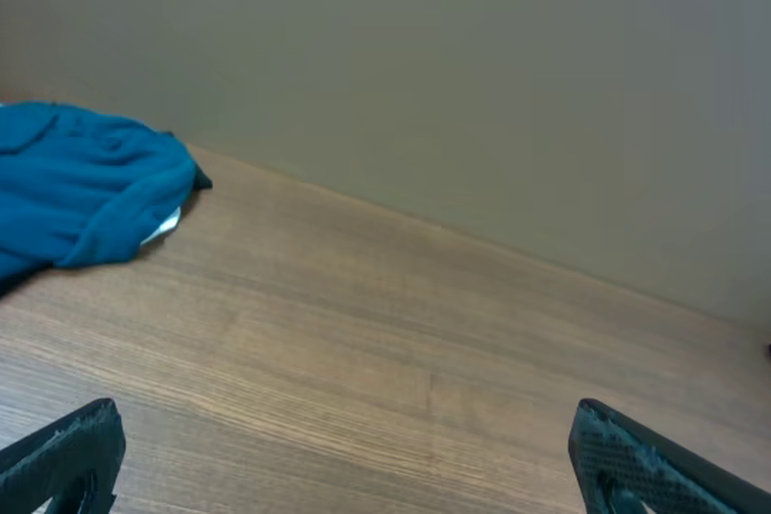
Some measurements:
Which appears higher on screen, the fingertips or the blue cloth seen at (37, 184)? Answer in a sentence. In the photo, the blue cloth seen at (37, 184) appears higher than the fingertips.
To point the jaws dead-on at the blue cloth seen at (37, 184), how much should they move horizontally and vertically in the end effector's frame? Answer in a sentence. Go 25.1 cm to the left and 3.7 cm down.
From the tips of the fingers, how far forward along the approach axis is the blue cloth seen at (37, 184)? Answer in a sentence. That'd be 28.3 cm.
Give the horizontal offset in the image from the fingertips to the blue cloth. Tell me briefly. Approximately 25.1 cm to the left.
